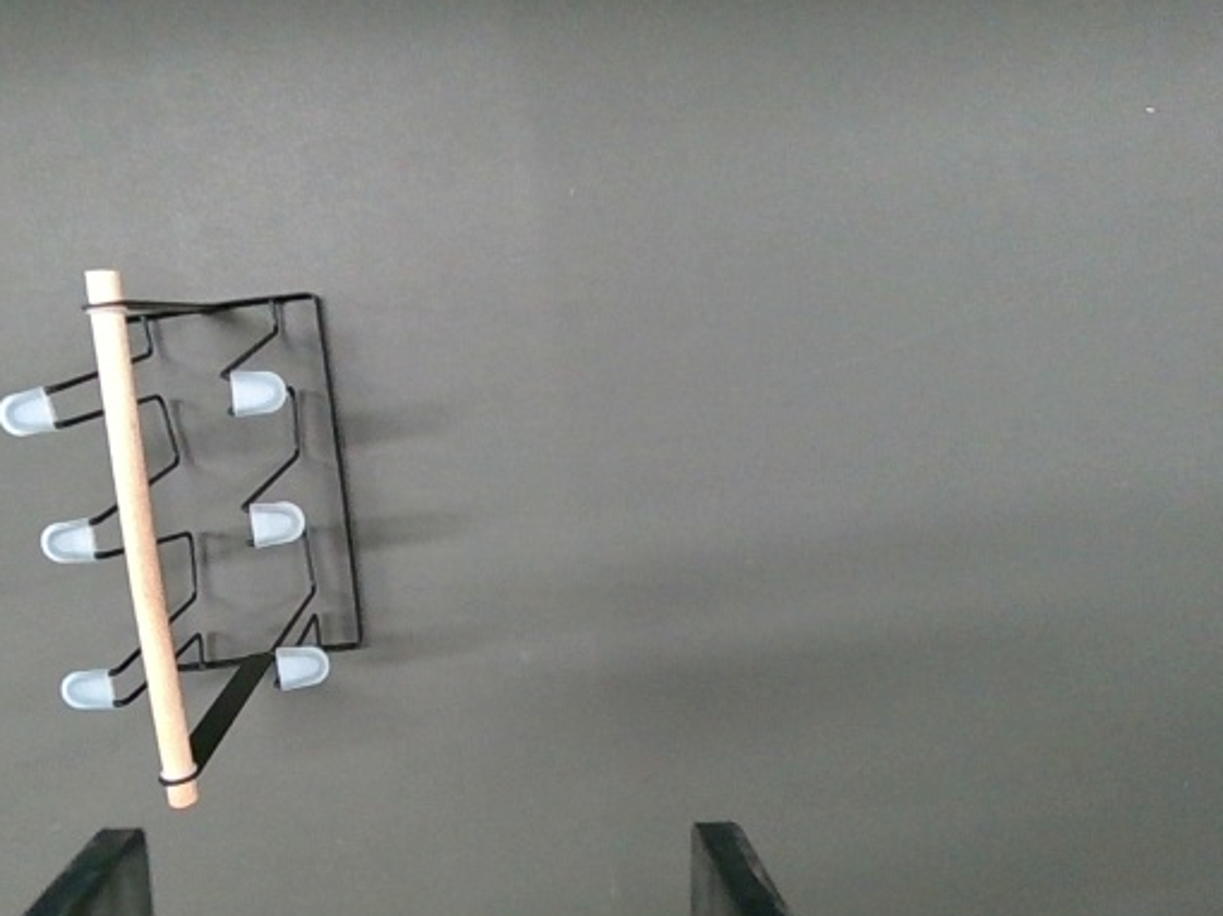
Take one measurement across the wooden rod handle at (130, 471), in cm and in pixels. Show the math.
True size: about 24.7 cm
Opposite edges: (100, 272), (182, 805)
Size in pixels = sqrt((182 - 100)^2 + (805 - 272)^2) = 539 px
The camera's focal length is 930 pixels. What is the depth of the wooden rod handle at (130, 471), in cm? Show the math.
Depth = focal length * true size / size in pixels = 930 * 24.7 / 539 = 42.6 cm
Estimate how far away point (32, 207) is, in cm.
55.6
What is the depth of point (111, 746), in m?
0.626
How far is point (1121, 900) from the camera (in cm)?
65.5
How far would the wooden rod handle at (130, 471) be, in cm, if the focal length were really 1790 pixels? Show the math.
Depth = focal length * true size / size in pixels = 1790 * 24.7 / 539 = 82.0 cm
